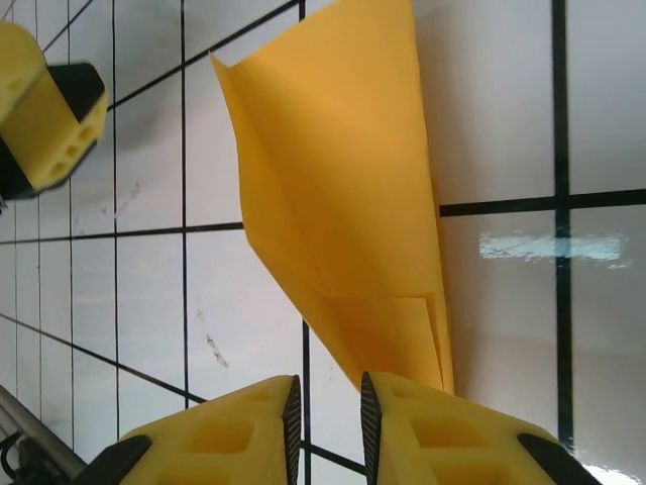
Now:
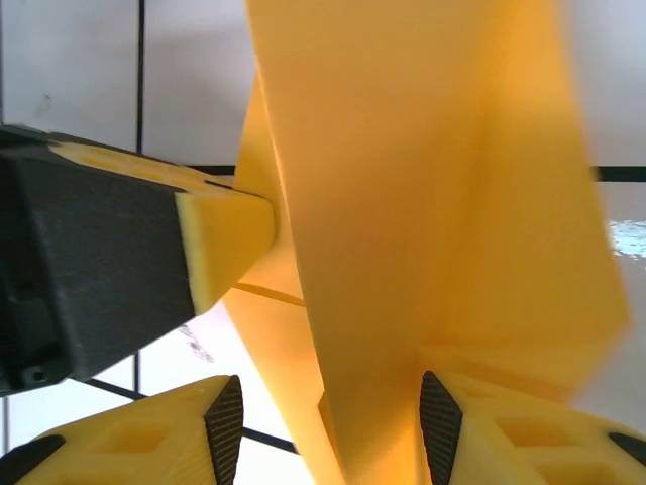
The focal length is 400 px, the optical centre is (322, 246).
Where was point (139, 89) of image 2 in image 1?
[183, 175]
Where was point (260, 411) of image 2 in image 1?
hidden
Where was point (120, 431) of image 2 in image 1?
on the gripper
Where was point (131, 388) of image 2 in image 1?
[184, 389]
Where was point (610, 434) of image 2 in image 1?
on the gripper
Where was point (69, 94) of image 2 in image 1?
[148, 182]
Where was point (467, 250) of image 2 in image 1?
[364, 274]
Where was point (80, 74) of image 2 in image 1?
[153, 168]
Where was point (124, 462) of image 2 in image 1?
on the gripper
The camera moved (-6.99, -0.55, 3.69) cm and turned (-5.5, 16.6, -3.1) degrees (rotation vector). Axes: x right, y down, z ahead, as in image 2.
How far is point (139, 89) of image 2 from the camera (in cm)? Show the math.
Match in image 1: (183, 175)
Lens distortion: small
Without the rotation = (183, 175) rotated by (5.5, -16.6, 3.1) degrees = (34, 107)
Parallax in x = 34 - 139 = -105 px
Pixels from centre = 34 - 322 = -288 px
Depth = (focal length * move right - pixels from centre * move ahead) / parallax = (400 * (-6.99) - (-288) * 3.69) / (-105) = (-2796 - (-1062.72)) / (-105) = -1733.28 / (-105) = 16.5 cm
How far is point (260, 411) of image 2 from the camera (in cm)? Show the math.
Match in image 1: hidden, so can't triangulate
Estimated depth ≈ 15.1 cm
